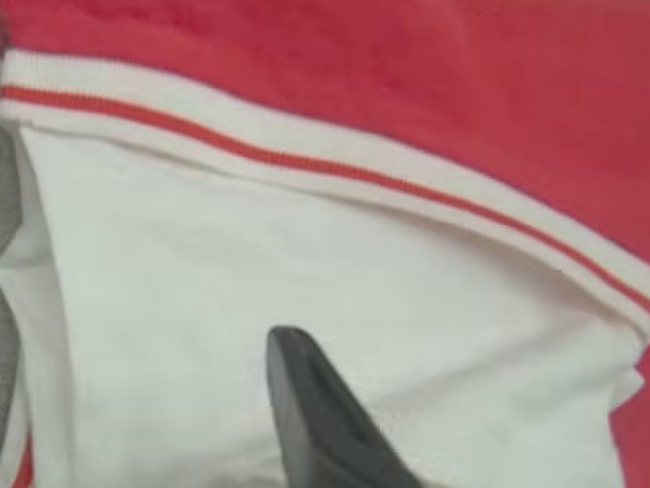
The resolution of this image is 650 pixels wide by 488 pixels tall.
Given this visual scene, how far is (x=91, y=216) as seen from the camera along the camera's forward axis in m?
0.140

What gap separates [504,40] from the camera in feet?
0.698

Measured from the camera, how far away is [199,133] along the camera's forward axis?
0.155 meters

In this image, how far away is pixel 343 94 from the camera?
177 mm

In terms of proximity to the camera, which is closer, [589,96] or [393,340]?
[393,340]

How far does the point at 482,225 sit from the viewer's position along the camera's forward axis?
0.576 feet

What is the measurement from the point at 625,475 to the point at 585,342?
42 millimetres

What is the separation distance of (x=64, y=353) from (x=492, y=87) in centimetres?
13.2

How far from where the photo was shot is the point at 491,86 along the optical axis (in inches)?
8.02

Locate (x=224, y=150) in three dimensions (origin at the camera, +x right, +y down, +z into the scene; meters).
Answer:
(-0.022, -0.021, 0.157)

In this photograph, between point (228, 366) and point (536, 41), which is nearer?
point (228, 366)

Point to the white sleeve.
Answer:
(278, 313)

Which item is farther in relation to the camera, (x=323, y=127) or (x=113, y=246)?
(x=323, y=127)

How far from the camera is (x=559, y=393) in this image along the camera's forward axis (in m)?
0.179

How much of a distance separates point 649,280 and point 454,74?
0.068 metres

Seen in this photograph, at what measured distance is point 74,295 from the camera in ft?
0.435

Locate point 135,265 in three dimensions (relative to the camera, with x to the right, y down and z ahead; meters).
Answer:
(-0.038, 0.004, 0.142)
